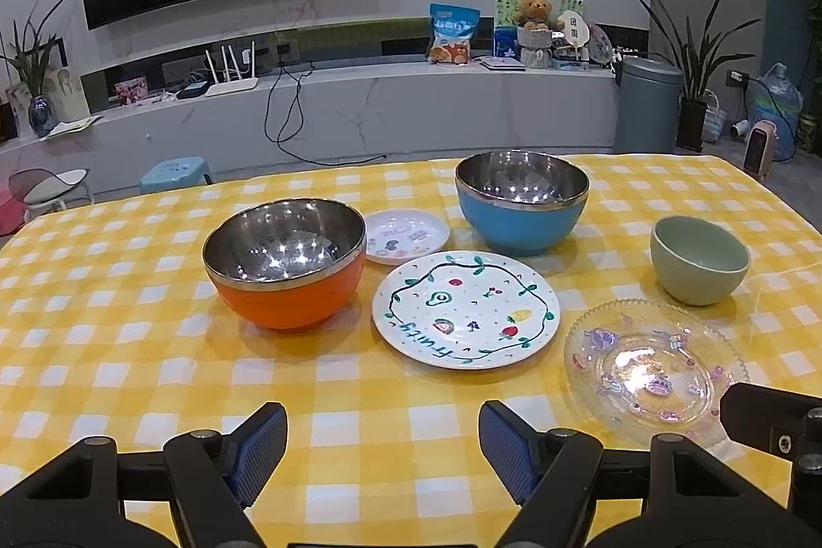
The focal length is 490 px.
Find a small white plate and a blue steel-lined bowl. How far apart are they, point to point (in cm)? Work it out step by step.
Small white plate: pixel (450, 308), depth ≈ 36.8 cm
Blue steel-lined bowl: pixel (497, 199), depth ≈ 37.7 cm
Gap across the image ≈ 9.5 cm
Depth gap = 37.7 - 36.8 = 0.9 cm
Total distance = sqrt(gap across the image^2 + depth gap^2) = sqrt(9.5^2 + 0.9^2) = 9.5 cm
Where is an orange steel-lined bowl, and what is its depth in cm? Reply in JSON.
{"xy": [282, 264], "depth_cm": 37.8}
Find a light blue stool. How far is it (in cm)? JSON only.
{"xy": [181, 172], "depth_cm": 137.5}
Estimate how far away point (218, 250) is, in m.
0.359
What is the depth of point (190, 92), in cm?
160.8
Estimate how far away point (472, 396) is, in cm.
30.5
